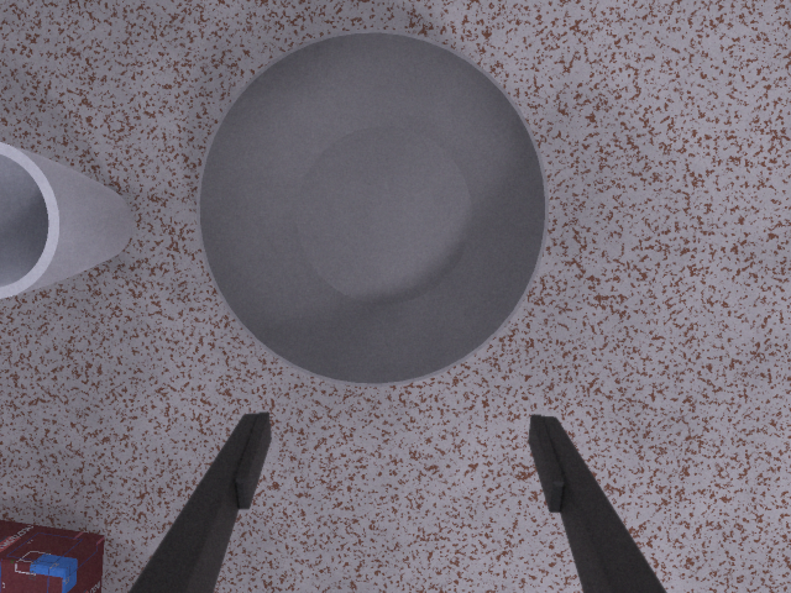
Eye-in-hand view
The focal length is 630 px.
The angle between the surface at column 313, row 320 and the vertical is 35 deg.
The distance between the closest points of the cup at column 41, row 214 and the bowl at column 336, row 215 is 4.5 centimetres.
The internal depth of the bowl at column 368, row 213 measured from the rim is 5.2 centimetres.
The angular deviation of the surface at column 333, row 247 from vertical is 90 deg.
